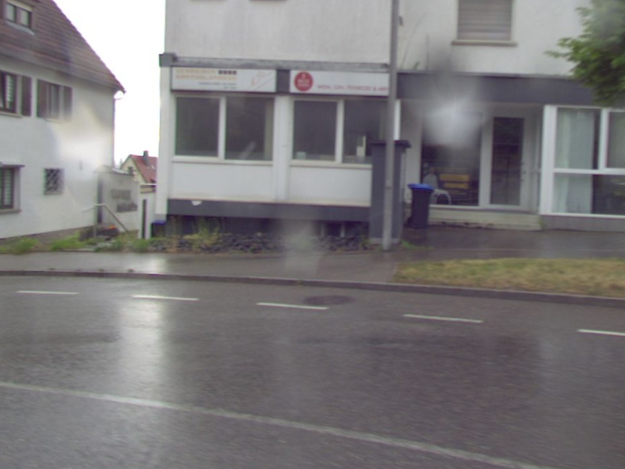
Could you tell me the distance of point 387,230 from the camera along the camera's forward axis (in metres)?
13.2

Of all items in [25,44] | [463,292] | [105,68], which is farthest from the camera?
[105,68]

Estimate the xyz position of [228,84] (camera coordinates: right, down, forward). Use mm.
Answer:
(-1890, -3325, 16210)

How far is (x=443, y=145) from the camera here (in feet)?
77.9

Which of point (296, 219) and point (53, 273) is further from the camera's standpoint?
point (296, 219)

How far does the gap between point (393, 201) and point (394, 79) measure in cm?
223

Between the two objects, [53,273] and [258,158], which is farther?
[258,158]

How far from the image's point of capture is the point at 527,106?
16.3 metres

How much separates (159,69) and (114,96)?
16137mm

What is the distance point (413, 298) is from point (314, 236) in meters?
7.46

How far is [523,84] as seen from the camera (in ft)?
50.6

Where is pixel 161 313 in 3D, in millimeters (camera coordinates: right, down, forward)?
(-3464, 1756, 16904)

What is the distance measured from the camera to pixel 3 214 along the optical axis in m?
24.5

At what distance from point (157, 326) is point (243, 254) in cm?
401

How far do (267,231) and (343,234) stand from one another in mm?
1774

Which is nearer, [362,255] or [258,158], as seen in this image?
[362,255]

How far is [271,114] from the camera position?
16442 mm

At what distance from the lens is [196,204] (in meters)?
16.7

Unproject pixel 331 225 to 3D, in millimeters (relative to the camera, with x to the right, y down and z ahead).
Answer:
(480, -204, 16868)

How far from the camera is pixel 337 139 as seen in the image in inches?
637

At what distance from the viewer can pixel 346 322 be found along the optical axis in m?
16.1

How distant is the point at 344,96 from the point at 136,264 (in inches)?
239

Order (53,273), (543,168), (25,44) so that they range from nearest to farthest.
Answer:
(53,273)
(543,168)
(25,44)
